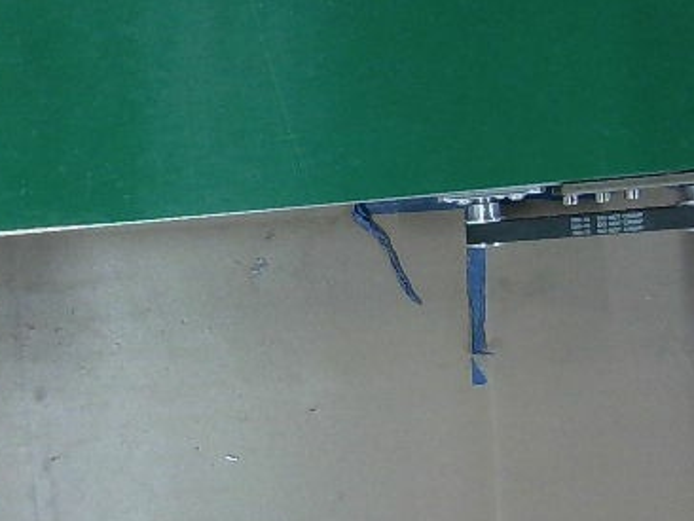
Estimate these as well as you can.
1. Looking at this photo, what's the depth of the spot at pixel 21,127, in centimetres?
About 41.1 cm
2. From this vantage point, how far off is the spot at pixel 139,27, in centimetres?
About 40.7 cm
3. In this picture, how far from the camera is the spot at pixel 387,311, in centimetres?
About 48.0 cm
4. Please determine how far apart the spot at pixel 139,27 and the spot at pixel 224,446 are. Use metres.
About 0.227 m
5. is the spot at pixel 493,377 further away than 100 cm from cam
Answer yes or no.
No
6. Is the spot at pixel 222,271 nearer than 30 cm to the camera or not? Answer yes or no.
No
